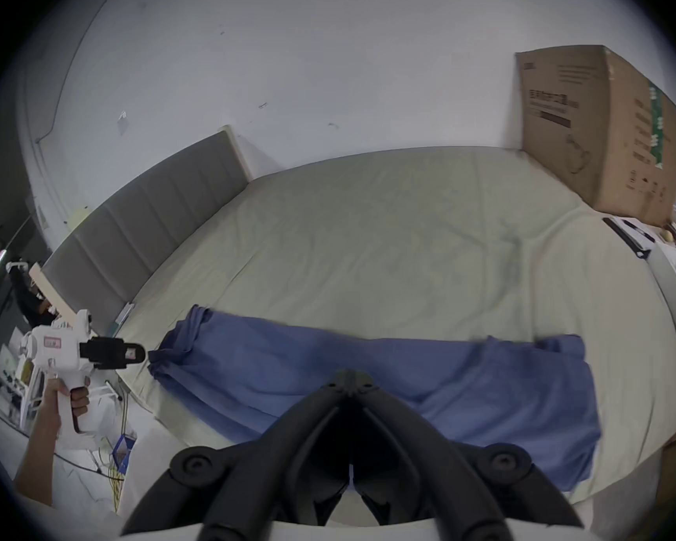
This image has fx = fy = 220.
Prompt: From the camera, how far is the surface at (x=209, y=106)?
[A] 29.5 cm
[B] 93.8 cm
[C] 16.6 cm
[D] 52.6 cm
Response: [B] 93.8 cm

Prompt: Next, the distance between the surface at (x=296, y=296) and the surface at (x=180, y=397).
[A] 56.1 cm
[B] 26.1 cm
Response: [B] 26.1 cm

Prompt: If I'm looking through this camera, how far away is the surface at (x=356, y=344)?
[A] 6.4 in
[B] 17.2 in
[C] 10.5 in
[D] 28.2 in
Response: [C] 10.5 in

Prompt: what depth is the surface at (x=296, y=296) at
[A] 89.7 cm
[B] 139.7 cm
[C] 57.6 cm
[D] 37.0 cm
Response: [D] 37.0 cm

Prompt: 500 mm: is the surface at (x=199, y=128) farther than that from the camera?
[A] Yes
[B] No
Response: [A] Yes

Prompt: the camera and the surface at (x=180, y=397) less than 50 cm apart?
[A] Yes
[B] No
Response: [A] Yes

